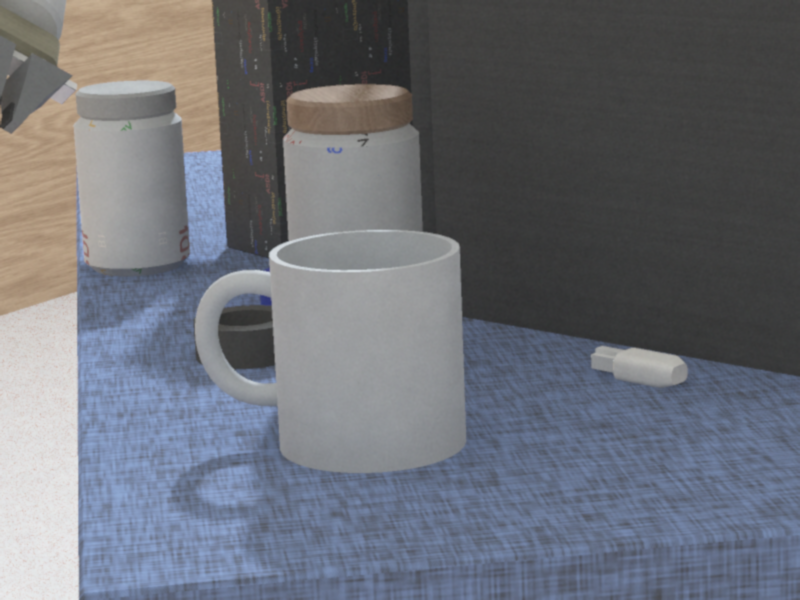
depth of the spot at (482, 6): 106 centimetres
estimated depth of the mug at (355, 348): 86 centimetres
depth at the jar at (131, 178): 122 centimetres
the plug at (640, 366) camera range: 97 centimetres
